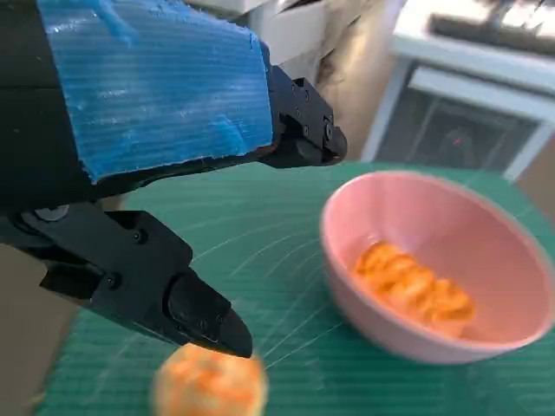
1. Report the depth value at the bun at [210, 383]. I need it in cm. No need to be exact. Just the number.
23
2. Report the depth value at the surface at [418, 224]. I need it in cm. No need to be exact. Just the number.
37
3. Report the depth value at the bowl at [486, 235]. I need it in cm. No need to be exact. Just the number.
33
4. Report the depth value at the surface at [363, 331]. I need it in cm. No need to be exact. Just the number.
28
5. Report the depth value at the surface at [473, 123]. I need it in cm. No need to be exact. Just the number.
106
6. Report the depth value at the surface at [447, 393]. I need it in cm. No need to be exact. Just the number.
29
